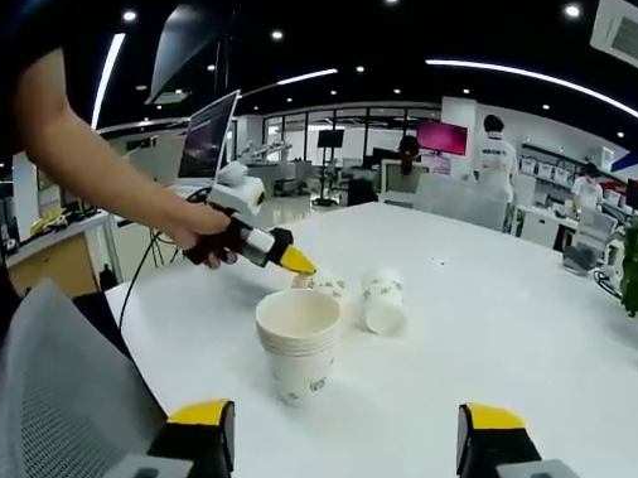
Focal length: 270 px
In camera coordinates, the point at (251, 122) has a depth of 222 inches.
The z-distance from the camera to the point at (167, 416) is 8 inches.
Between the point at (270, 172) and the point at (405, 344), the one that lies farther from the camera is the point at (270, 172).
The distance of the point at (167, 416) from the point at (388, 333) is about 12 inches.
